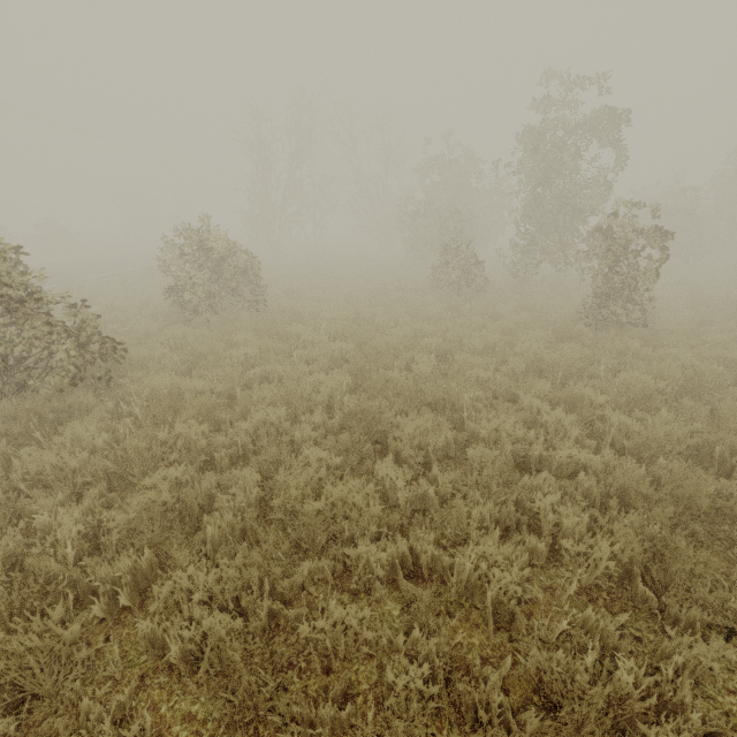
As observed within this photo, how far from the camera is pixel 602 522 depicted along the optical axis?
3.47m

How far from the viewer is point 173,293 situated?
10.4 m

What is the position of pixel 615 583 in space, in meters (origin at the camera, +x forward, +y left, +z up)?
(3.31, -2.22, -1.93)

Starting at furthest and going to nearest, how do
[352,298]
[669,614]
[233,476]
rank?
[352,298]
[233,476]
[669,614]

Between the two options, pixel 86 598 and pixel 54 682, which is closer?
pixel 54 682

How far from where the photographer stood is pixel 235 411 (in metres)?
5.83

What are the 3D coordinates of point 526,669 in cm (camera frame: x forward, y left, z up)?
(267, -115, -219)

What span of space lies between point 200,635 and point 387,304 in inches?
417

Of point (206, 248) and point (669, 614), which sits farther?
point (206, 248)

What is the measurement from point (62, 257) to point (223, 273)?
26.7 meters

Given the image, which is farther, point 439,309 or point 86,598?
point 439,309

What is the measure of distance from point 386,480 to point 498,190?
87.9ft

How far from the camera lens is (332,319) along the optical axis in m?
10.8

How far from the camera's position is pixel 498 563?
312 centimetres

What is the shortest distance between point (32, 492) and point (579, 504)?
610cm

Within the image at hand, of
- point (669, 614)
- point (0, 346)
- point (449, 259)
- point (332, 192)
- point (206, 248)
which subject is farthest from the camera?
point (332, 192)

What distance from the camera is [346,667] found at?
106 inches

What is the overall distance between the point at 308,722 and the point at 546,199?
16.0 metres

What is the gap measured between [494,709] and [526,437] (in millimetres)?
3223

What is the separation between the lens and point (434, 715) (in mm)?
2426

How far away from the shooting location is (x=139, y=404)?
5691 millimetres

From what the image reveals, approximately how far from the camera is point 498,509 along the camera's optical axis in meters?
3.67

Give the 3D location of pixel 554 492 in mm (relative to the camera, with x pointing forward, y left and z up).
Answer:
(4020, -2029, -1350)
